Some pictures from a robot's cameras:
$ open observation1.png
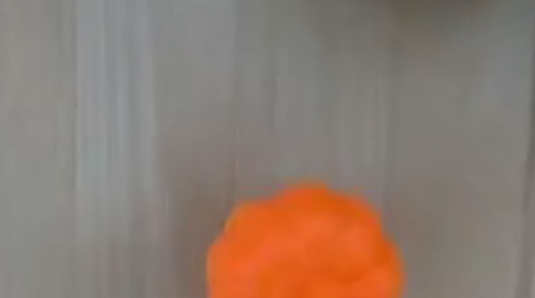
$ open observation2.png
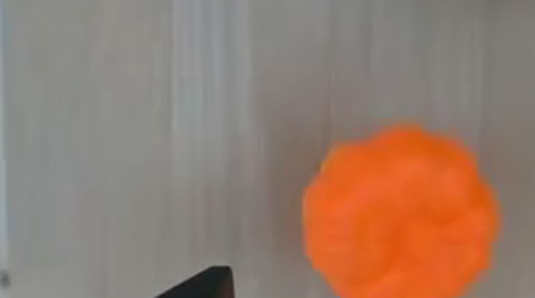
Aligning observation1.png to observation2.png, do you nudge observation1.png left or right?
Right
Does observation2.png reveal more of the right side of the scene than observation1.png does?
No
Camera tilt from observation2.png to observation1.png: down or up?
Up
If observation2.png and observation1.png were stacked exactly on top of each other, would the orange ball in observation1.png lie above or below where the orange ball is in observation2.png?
Below
